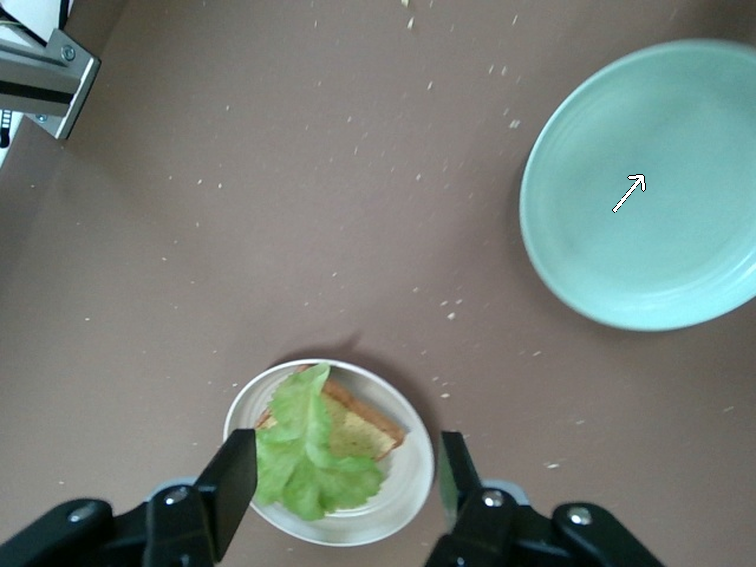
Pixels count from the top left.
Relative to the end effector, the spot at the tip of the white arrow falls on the right.
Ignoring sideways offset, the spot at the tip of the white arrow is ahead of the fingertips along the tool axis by 18.5 centimeters.
